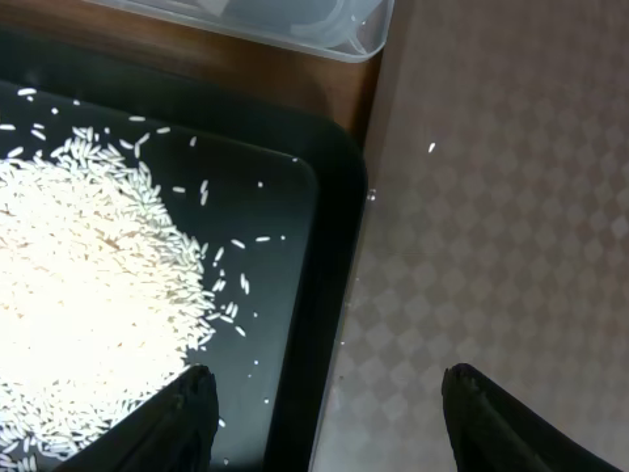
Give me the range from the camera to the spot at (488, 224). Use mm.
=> 230
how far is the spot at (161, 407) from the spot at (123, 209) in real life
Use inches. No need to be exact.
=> 5
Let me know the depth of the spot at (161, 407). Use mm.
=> 72
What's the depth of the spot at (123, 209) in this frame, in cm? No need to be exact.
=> 18
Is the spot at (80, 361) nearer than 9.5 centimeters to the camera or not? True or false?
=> False
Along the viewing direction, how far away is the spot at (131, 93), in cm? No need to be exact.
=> 17
